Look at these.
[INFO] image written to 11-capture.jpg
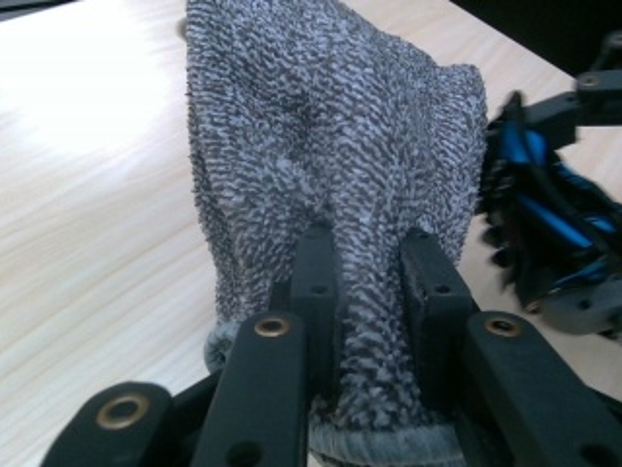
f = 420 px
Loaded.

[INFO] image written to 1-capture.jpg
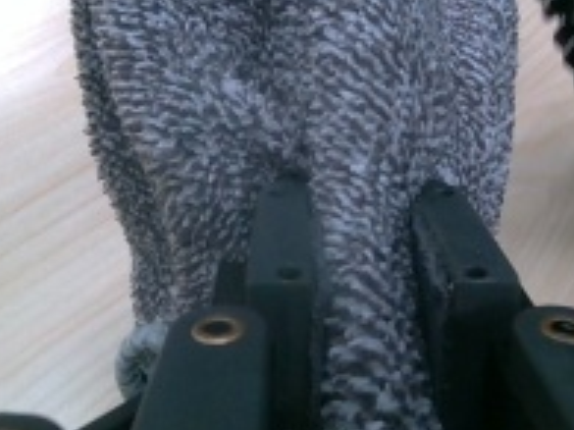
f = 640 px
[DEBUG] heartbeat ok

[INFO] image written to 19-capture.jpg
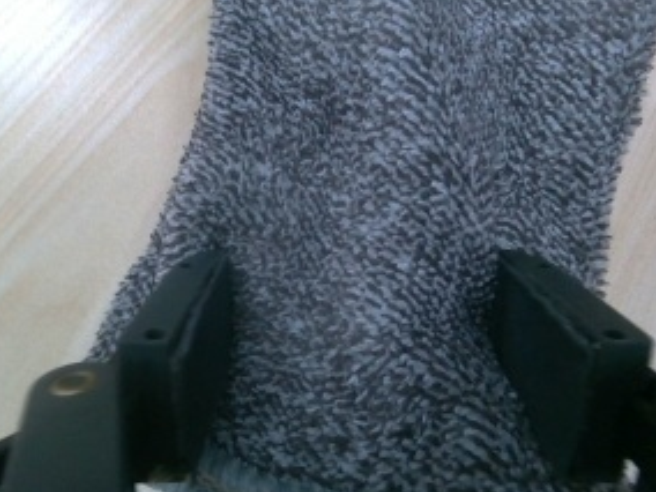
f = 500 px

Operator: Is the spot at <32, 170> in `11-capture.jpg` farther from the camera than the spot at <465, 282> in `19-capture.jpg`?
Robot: Yep.
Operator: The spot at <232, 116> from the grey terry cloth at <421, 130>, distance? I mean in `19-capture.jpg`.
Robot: 4.0 cm.
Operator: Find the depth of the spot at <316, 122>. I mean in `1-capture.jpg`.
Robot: 9.7 cm.
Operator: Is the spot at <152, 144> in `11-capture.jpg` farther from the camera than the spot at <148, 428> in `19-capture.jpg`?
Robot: Yep.
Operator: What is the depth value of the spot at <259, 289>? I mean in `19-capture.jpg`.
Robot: 9.7 cm.
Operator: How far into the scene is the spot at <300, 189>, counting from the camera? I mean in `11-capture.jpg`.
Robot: 10.8 cm.
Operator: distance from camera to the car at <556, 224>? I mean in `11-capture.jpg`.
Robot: 12.7 cm.
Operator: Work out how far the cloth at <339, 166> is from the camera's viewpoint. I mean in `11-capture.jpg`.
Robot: 10.1 cm.
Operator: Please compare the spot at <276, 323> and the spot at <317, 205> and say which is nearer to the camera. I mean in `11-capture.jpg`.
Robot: The spot at <276, 323>.
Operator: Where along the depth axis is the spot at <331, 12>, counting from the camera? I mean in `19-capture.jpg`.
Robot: 11.3 cm.
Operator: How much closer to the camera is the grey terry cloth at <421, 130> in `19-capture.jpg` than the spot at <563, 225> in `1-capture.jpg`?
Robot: 18.7 cm.
